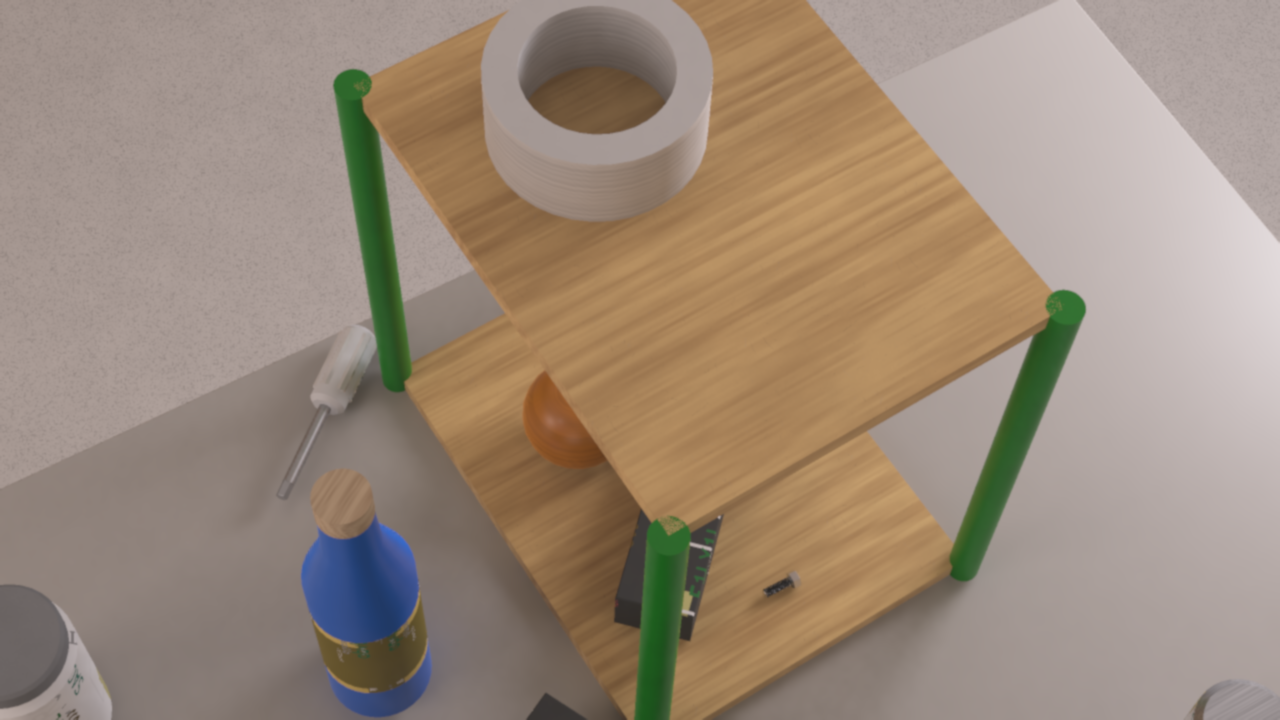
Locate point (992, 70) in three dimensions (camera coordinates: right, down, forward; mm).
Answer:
(243, -199, 1443)

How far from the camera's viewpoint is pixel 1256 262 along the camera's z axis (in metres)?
1.372

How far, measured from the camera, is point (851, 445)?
1.285 meters

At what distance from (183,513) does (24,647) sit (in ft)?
0.614

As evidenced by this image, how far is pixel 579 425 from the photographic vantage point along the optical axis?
1.225 meters

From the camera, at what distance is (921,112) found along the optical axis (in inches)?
56.05

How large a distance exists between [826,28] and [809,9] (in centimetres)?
1.5

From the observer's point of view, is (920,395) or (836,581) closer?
(920,395)

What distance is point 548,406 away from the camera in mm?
1229

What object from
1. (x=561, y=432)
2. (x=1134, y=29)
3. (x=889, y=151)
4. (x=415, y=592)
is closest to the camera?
(x=889, y=151)

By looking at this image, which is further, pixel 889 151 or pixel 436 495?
pixel 436 495

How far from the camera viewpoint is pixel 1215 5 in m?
2.681

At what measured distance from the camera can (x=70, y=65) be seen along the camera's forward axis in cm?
258.7

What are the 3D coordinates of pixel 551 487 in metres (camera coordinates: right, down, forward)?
(-0.053, 0.077, 1.266)

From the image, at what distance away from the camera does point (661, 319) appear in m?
0.985

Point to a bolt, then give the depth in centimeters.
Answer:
(783,584), 123.1 centimeters

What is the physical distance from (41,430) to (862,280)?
1554mm

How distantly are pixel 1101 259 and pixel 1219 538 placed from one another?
20.5cm
